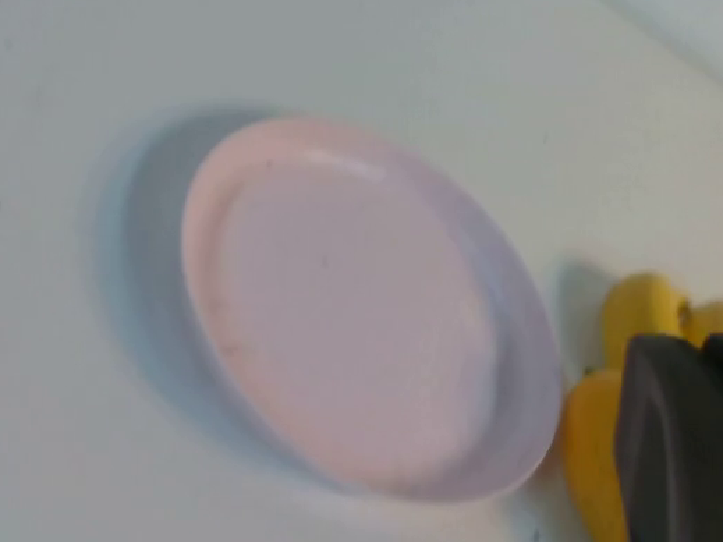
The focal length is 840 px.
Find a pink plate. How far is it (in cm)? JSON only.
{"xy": [368, 308], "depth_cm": 36.4}
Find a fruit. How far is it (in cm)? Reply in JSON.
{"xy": [644, 304], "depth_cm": 42.2}
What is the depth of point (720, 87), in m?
0.77
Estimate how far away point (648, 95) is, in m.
0.70
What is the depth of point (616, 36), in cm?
73.4
